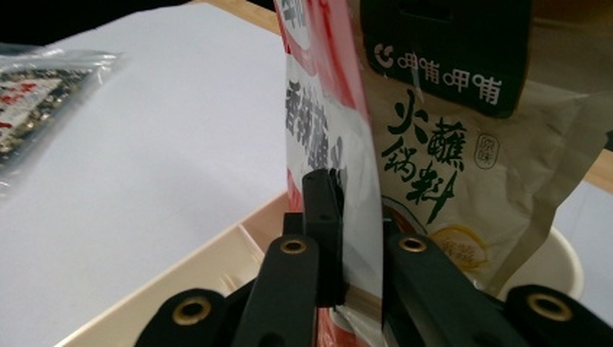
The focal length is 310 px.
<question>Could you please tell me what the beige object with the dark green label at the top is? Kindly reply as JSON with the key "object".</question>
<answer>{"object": "packet of hot pot dipping sauce"}</answer>
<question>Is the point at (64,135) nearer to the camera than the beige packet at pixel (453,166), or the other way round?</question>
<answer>Comparing how far the beige packet at pixel (453,166) and the point at (64,135) are from the camera, the nearer is the beige packet at pixel (453,166).</answer>
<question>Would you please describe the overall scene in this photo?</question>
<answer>A black gripper is positioned around a red and white packet, with a beige packet bearing Chinese writing standing just behind it. Off-white containers sit below them on a pale surface. Over on the left lies a clear plastic packet with dark, speckled contents.</answer>
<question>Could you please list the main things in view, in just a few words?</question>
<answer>Black gripper, three packets, off-white containers, pale tabletop.</answer>
